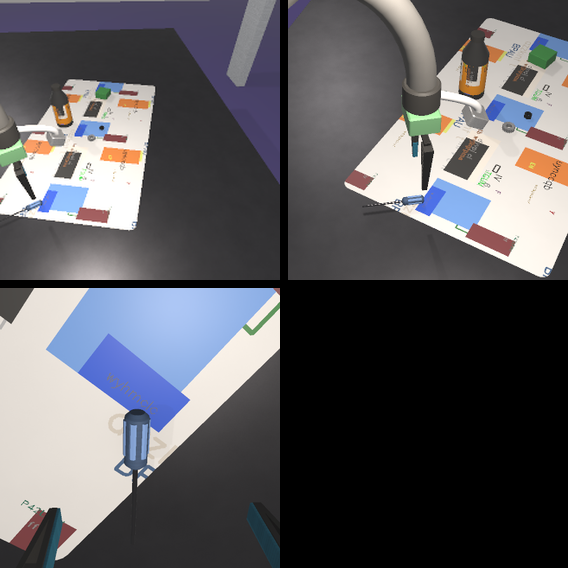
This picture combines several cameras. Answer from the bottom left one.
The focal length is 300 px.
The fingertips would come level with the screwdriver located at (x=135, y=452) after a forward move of 0.069 m.
